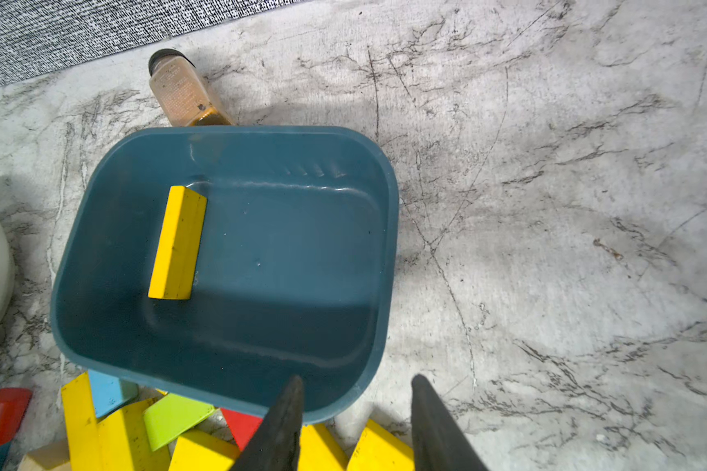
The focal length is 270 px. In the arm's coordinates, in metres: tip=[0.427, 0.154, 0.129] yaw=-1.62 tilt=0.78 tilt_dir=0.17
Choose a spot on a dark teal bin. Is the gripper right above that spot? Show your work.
Dark teal bin: at (286, 307)
Spot straight below the gripper: (379, 372)
Gap right in the image ≈ -0.084 m
Gap up in the image ≈ 0.035 m
Image right, in the arm's axes = (cos(yaw), sin(yaw)) = (cos(-1.62), sin(-1.62)) = (-0.049, -0.999)
Image up, in the arm's axes = (-sin(yaw), cos(yaw)) = (0.999, -0.049)
Move = gap right × image right + gap up × image up = -0.084 × (-0.049, -0.999) + 0.035 × (0.999, -0.049) = (0.039, 0.082) m
Goal = tip + move = (0.427, 0.154) + (0.039, 0.082) = (0.466, 0.236) m
Length of the move = √(0.039² + 0.082²) = 0.091 m
Lined up (within 0.02 m)? 0.091 ≥ 0.02, so no
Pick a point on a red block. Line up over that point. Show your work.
Red block: at (243, 425)
Spot straight below the gripper: (379, 372)
Gap right in the image ≈ -0.109 m
Gap up in the image ≈ -0.044 m
Image right, in the arm's axes = (cos(yaw), sin(yaw)) = (cos(-1.62), sin(-1.62)) = (-0.049, -0.999)
Image up, in the arm's axes = (-sin(yaw), cos(yaw)) = (0.999, -0.049)
Move = gap right × image right + gap up × image up = -0.109 × (-0.049, -0.999) + (-0.044) × (0.999, -0.049) = (-0.039, 0.111) m
Goal = tip + move = (0.427, 0.154) + (-0.039, 0.111) = (0.388, 0.265) m
Length of the move = √((-0.039)² + 0.111²) = 0.118 m
Lined up before moving (within 0.02 m)? 0.118 ≥ 0.02, so no
